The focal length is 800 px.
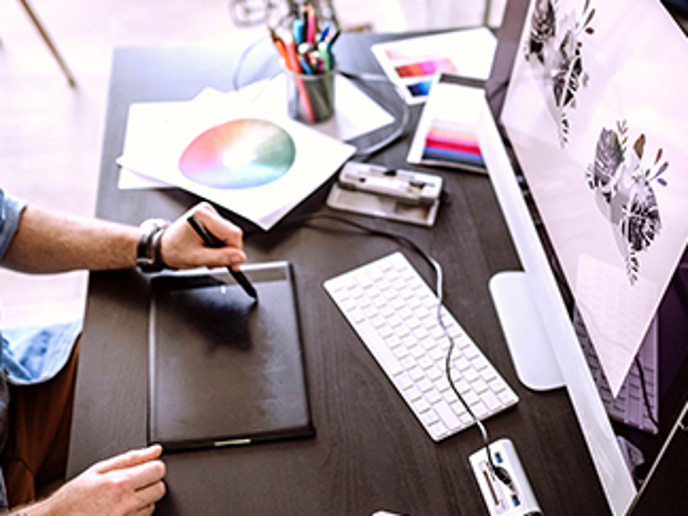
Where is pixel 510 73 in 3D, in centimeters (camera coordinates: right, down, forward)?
(23, -25, 107)

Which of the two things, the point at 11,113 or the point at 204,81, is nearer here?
the point at 204,81

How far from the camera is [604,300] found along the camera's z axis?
797 mm

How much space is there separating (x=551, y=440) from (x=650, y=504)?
0.12 m

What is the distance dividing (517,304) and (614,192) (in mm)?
332

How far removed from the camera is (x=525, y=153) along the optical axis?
101cm

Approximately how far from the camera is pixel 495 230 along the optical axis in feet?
3.85

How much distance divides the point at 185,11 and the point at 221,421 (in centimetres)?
249

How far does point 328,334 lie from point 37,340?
537 mm

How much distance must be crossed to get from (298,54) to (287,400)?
2.00 feet

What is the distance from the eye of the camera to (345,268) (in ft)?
3.68

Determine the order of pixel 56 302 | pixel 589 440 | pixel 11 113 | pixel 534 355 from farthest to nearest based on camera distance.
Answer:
1. pixel 11 113
2. pixel 56 302
3. pixel 534 355
4. pixel 589 440

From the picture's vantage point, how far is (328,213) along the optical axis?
1199 millimetres

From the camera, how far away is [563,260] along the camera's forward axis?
89 centimetres

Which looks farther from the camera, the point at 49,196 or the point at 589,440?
the point at 49,196

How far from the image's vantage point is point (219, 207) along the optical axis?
1202mm

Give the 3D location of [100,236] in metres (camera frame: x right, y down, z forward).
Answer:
(-0.34, -0.03, 1.13)

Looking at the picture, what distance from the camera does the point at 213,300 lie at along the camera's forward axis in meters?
1.09

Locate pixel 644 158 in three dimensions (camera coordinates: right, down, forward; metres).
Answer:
(0.27, -0.09, 0.71)

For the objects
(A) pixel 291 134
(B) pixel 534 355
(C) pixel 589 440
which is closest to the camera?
(C) pixel 589 440

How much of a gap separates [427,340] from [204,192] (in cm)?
42

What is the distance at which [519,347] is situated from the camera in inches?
40.4
